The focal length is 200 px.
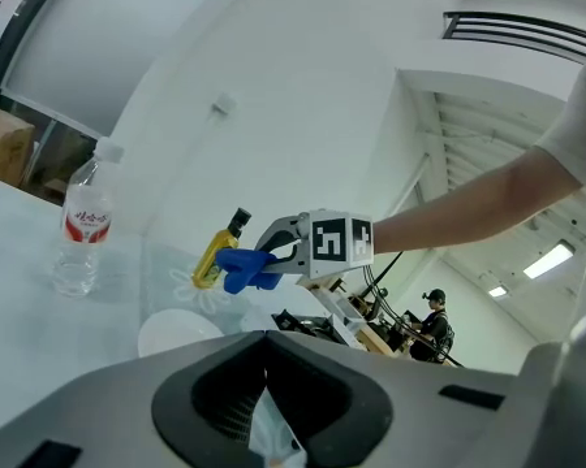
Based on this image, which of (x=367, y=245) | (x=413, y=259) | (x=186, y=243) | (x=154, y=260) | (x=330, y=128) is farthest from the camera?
(x=413, y=259)

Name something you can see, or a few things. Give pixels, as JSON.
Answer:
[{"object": "upright water bottle", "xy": [85, 234]}]

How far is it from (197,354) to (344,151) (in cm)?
147.9

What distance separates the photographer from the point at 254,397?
8.5 centimetres

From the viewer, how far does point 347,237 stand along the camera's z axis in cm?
22.6

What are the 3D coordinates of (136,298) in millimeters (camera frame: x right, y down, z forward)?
(-258, 109, 255)

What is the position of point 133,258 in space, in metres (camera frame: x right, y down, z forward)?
(-0.325, 0.050, 0.323)

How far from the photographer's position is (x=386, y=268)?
3.442 m

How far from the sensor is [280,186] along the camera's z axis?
1201 millimetres

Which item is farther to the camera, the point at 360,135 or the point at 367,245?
the point at 360,135

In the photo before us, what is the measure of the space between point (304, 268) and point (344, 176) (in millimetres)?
1313

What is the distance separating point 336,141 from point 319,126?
0.595 feet

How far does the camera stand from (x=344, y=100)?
3.689 ft

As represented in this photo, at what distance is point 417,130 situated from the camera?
1723mm

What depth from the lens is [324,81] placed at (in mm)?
990

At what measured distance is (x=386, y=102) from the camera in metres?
1.316

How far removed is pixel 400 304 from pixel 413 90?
4.564 metres

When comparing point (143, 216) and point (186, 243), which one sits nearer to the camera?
point (143, 216)
